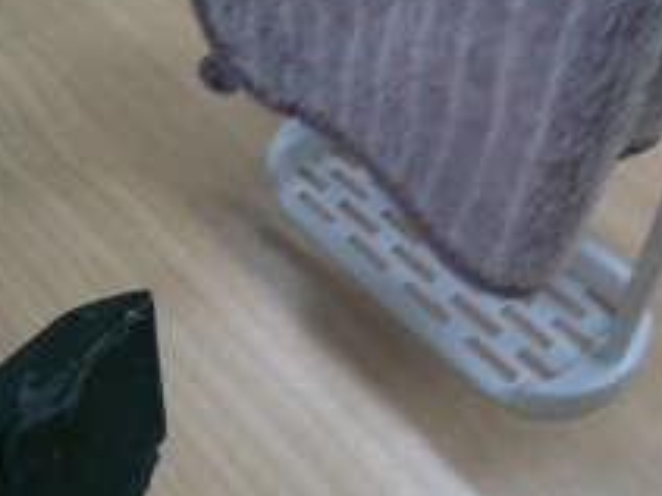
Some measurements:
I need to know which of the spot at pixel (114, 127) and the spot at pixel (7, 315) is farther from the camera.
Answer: the spot at pixel (114, 127)
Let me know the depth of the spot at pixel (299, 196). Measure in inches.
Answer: 11.1 inches
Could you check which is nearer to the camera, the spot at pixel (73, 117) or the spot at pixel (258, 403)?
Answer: the spot at pixel (258, 403)
